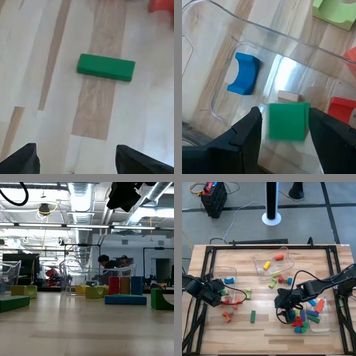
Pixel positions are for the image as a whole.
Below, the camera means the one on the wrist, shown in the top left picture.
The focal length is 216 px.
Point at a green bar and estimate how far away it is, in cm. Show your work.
Location: (105, 67)
Edge pixels: (77, 62), (132, 71)
Size in the image = √((132 − 77)² + (71 − 62)²) = 56 px
Physical size ≈ 7.4 cm
Depth = focal length × physical size ÷ size in the image = 216 × 7.4 ÷ 56 = 28.5 cm
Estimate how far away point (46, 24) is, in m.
0.344
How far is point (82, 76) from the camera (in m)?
0.303
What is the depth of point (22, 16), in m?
0.358
